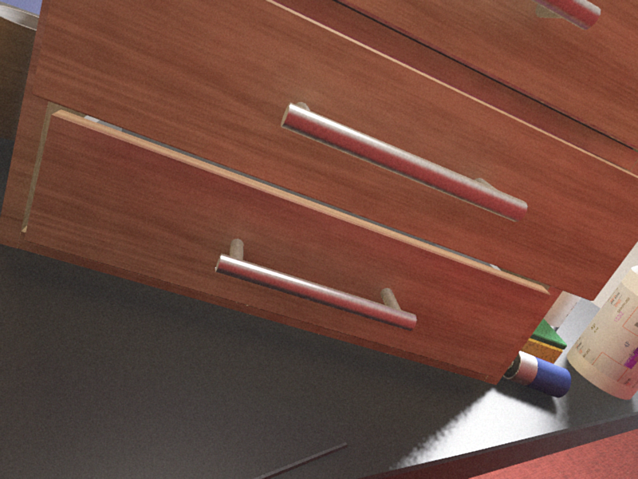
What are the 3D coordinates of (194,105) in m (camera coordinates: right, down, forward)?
(-0.059, -0.064, 0.231)

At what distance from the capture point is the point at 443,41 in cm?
26.4

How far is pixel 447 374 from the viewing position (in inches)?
14.91

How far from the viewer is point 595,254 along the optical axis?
0.297 m

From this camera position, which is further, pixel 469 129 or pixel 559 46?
pixel 559 46

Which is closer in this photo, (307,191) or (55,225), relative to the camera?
(307,191)

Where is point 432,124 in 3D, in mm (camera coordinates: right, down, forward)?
(58, -59, 249)

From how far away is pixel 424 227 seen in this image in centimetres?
27.4

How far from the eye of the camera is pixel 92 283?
29.6cm

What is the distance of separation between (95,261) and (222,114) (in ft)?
0.462

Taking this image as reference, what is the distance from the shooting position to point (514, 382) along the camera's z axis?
0.413m

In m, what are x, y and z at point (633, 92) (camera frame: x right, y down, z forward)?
(0.188, -0.088, 0.290)

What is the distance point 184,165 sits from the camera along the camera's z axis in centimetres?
27.5

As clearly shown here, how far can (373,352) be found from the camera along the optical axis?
0.361m

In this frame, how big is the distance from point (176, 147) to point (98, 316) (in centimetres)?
11.0

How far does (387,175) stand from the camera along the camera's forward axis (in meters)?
0.258

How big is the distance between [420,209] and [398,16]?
0.103 meters

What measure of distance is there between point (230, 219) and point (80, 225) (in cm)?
8.7

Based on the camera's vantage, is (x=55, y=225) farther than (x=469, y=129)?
Yes

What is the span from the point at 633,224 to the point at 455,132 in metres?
0.133

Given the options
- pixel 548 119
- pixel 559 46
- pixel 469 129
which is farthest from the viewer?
pixel 548 119

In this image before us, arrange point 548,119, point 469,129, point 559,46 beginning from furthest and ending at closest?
point 548,119, point 559,46, point 469,129

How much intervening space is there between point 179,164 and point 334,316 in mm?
144
